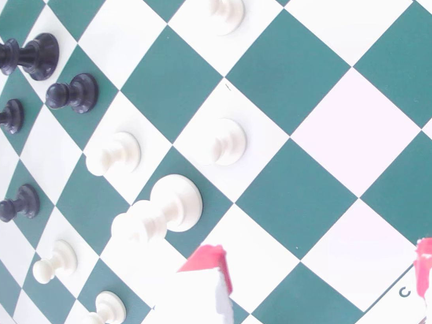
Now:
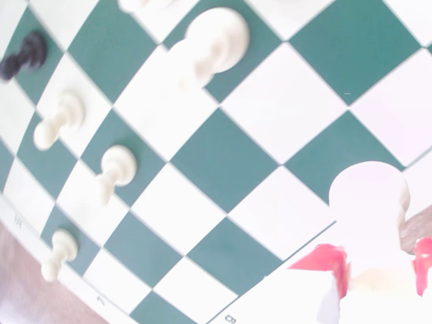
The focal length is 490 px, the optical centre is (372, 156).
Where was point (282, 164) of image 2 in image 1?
[250, 314]
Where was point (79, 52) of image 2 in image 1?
[66, 207]
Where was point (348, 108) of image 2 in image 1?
[300, 261]
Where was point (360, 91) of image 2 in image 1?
[308, 245]
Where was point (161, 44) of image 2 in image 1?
[132, 205]
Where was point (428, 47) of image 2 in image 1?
[361, 197]
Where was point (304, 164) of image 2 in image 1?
[271, 315]
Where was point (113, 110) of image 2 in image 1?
[100, 261]
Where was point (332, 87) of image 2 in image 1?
[281, 243]
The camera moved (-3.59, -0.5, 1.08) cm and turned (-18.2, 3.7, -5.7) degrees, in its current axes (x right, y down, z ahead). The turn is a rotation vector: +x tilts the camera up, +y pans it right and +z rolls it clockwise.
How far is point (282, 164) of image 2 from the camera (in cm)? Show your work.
Same point in image 1: (250, 314)
Lens distortion: too large to triangulate
Depth by eye ≈ 19.7 cm
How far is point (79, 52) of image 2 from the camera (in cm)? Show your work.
Same point in image 1: (66, 207)
Lens distortion: too large to triangulate
Depth by eye ≈ 16.9 cm
